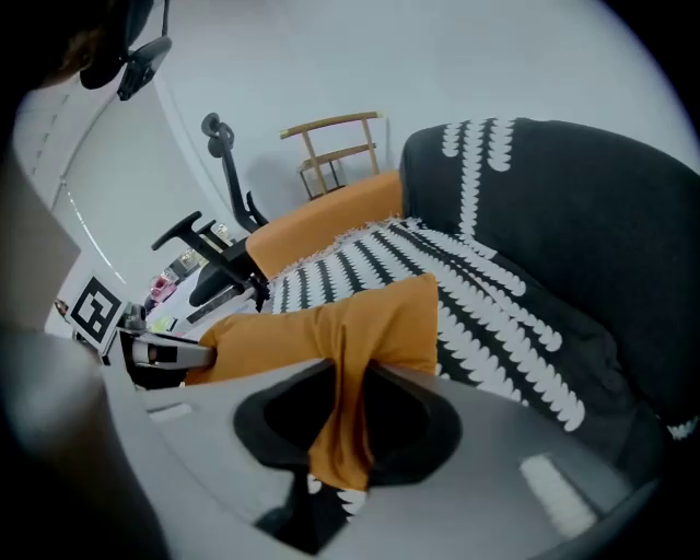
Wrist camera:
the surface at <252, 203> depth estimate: 31.1 inches.
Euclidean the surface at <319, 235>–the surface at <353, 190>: 6.9 inches.
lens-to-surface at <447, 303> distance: 9.8 inches.
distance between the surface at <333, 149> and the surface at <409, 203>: 36.3 inches.
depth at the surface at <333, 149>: 39.6 inches.
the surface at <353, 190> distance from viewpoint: 18.8 inches.
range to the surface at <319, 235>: 19.7 inches.
